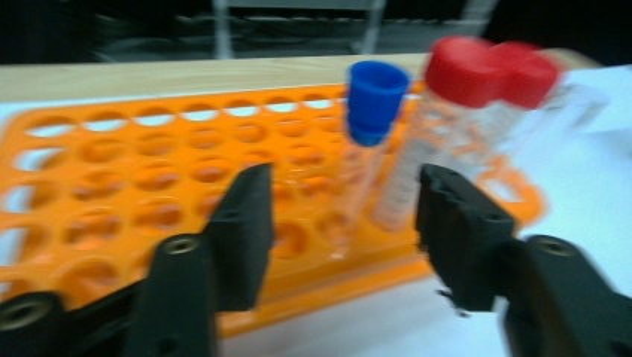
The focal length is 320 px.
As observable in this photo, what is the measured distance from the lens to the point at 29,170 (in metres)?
0.134

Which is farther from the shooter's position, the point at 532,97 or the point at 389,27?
the point at 389,27

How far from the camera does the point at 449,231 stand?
0.080 meters

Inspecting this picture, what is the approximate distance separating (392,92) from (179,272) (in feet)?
0.202

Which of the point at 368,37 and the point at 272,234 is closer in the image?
the point at 272,234

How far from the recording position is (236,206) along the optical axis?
0.253 ft

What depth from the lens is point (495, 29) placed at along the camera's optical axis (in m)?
1.270

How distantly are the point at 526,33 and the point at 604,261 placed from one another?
1.266 m

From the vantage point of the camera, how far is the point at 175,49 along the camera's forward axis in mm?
1604

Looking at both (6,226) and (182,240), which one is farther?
(6,226)

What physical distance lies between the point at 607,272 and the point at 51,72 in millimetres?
463

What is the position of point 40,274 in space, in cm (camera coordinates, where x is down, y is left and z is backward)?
(3.2, 9.1, -10.6)

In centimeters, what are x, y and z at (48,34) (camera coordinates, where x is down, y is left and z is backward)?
(-47.5, 88.0, -105.6)

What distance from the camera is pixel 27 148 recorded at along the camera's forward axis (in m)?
0.142

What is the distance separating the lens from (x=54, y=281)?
0.344 feet

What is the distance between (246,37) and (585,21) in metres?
1.468

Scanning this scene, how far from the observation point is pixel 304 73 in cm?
35.7
